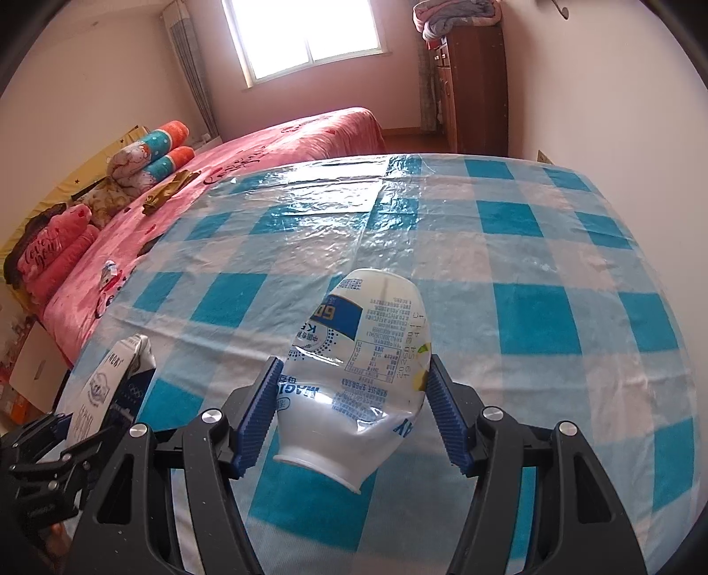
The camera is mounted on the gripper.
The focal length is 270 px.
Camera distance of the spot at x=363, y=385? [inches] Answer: 4in.
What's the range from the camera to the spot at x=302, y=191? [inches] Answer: 12in.
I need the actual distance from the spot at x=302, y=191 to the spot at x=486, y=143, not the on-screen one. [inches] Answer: 56in.
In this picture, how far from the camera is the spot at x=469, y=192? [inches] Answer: 10in.
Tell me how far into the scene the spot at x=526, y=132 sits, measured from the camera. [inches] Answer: 35in.
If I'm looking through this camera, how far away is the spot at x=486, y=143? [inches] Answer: 49in.
